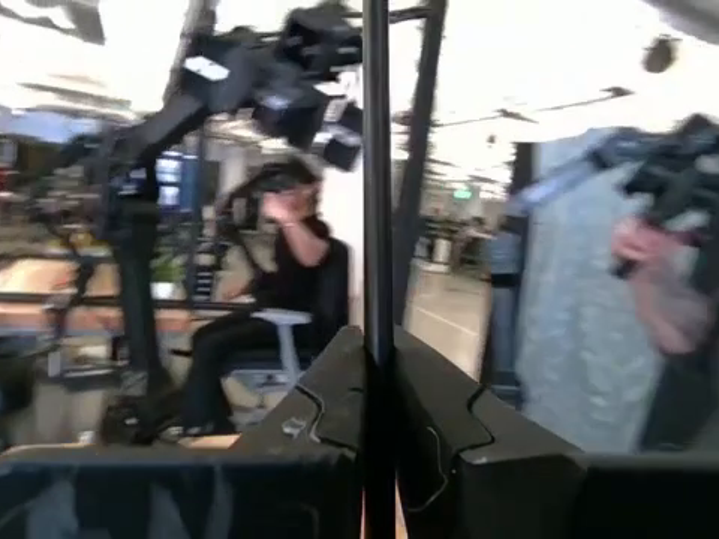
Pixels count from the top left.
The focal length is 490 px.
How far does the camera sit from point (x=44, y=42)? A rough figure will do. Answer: 3.8 m.
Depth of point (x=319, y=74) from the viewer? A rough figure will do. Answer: 0.5 m.
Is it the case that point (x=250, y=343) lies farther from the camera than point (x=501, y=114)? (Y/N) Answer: N.
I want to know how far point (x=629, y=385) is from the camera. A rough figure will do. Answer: 2.0 m.
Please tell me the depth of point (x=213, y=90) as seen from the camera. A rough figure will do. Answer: 0.4 m.
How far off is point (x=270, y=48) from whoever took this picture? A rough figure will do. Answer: 0.4 m.
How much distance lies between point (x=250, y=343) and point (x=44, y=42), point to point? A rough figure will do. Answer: 3.5 m.
